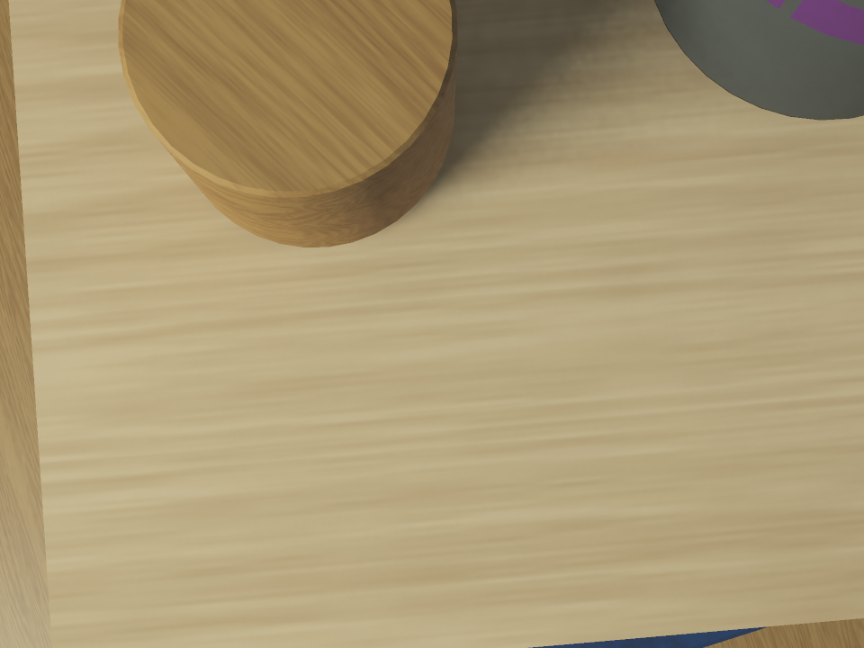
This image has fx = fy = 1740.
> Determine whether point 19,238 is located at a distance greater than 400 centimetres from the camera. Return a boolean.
false
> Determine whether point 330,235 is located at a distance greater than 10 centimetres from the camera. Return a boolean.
true
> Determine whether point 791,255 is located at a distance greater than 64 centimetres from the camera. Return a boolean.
false
